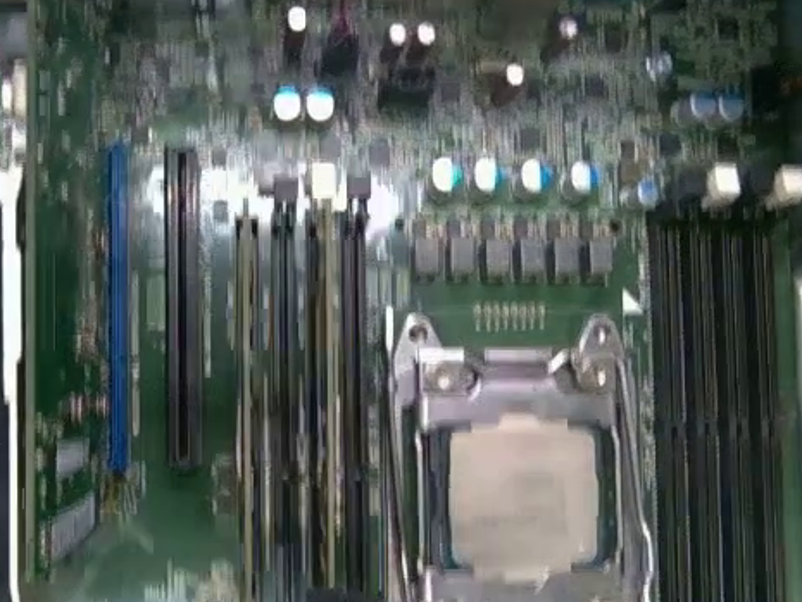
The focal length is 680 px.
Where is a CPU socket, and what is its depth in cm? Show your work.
Pixel: (518, 437)
Endpoints: (397, 482), (638, 470)
Span in the image = √((638 - 397)² + (482 - 470)²) = 241 px
True span ≈ 7.2 cm
Depth = focal length · true span / span in the image = 680 · 7.2 / 241 = 20.3 cm
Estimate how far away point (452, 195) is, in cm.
20.2
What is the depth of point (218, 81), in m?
0.200
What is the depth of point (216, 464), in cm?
19.5
